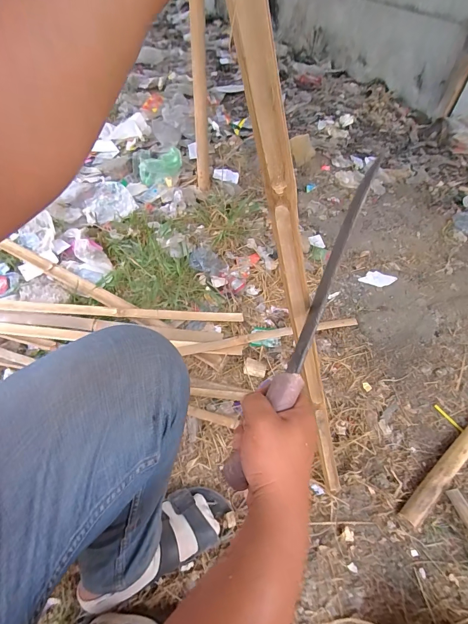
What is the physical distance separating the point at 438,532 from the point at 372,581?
0.157 m

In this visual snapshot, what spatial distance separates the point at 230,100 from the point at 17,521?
1.884 meters

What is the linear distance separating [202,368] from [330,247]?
2.006 feet

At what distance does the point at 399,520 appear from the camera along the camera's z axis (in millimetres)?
604

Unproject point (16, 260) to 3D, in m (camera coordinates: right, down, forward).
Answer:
(-0.674, -0.161, 1.005)

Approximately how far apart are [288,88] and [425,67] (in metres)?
0.668

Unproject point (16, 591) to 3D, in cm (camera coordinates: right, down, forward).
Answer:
(-18.8, 24.2, 28.0)

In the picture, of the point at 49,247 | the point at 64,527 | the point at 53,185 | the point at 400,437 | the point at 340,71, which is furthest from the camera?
the point at 340,71

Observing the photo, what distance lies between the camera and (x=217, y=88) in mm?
1861

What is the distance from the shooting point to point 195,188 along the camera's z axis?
1218 millimetres

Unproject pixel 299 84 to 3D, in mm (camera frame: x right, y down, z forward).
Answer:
(359, -1256, 1792)

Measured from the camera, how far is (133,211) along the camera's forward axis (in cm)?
111.5

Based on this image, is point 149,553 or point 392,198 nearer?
point 149,553

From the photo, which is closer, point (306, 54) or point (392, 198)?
point (392, 198)

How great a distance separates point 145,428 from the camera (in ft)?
1.147

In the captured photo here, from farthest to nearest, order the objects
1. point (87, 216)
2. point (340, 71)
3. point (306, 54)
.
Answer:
point (306, 54) > point (340, 71) > point (87, 216)

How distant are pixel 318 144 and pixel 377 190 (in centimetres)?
34.3

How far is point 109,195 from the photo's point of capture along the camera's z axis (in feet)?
3.826

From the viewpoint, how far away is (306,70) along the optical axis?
200.3cm

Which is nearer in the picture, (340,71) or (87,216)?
(87,216)

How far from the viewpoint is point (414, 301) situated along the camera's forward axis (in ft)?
2.996

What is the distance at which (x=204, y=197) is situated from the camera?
1.165m

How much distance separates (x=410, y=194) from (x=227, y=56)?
5.734 ft
